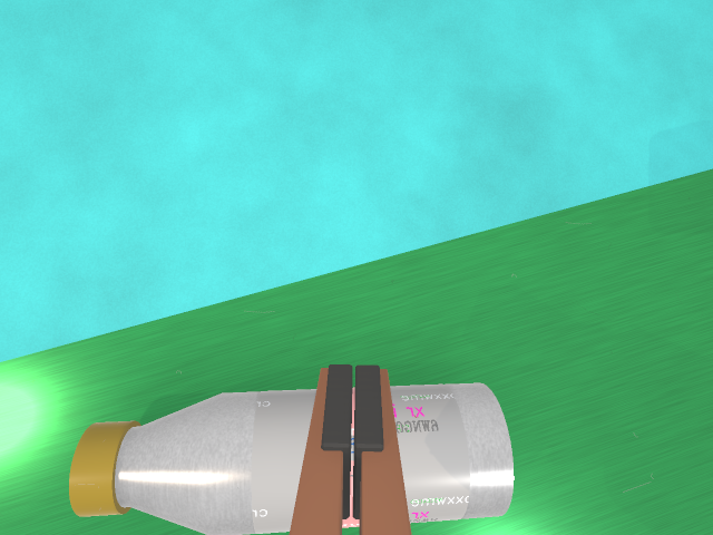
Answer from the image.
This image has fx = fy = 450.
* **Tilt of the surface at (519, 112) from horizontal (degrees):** 0 deg
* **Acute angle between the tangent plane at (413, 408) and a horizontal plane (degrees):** 52 deg
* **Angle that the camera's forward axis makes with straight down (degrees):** 8 deg
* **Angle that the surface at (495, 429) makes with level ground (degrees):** 29 deg
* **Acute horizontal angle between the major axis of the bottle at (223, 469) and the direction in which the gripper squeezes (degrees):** 2 deg
